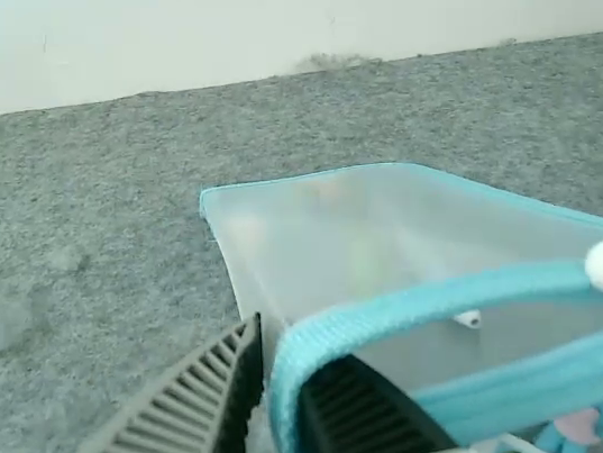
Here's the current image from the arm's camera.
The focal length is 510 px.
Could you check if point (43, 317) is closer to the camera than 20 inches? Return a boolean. true
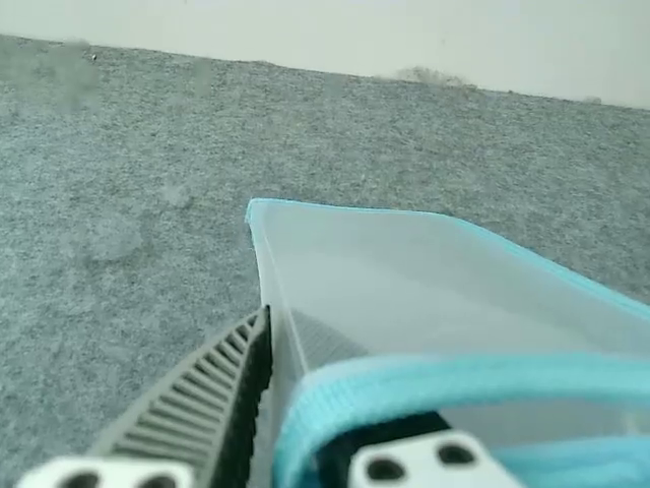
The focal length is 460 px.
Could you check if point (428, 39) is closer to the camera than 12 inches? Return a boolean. false
